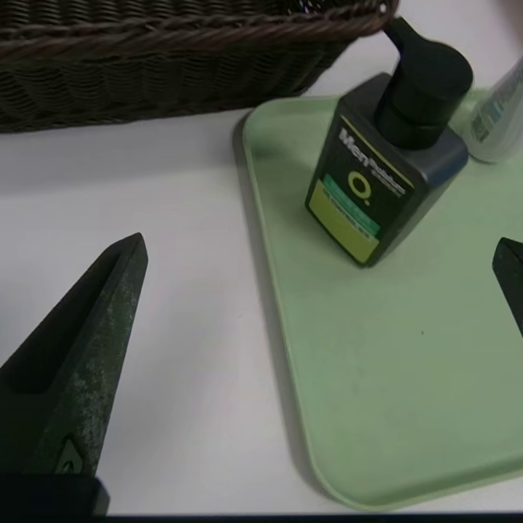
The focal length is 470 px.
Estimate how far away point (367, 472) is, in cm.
24.9
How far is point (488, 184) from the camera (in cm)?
34.4
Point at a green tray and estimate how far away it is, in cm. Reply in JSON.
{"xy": [428, 418], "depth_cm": 26.5}
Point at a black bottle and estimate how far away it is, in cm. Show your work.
Pixel: (396, 155)
Edge pixels: (335, 111), (448, 183)
Size in the image = sqrt((448 - 335)**2 + (183 - 111)**2) = 134 px
Real size ~ 6.4 cm
Distance from the camera = focal length * real size / size in the image = 470 * 6.4 / 134 = 22.4 cm
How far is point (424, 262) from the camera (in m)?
0.309
